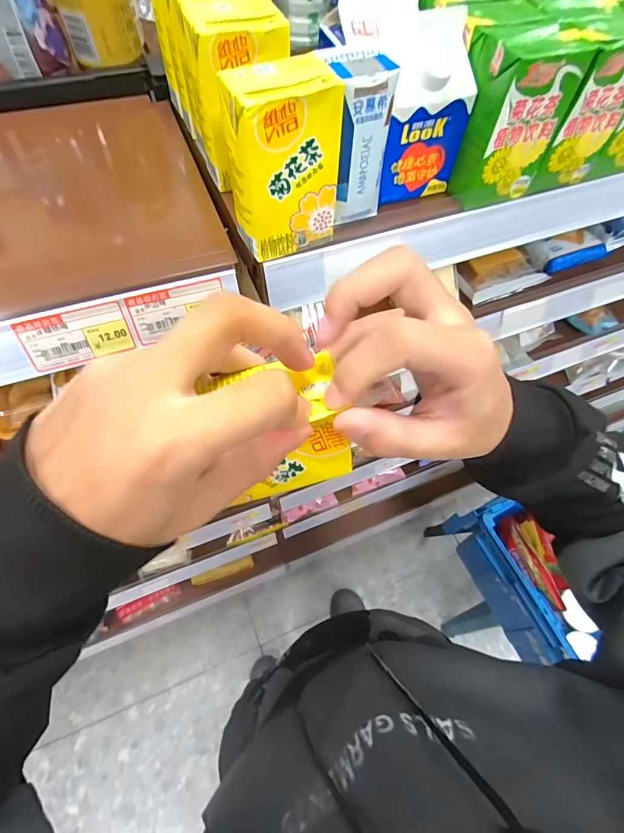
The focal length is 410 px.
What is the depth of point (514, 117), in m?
0.287
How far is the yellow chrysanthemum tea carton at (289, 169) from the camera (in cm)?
27.1
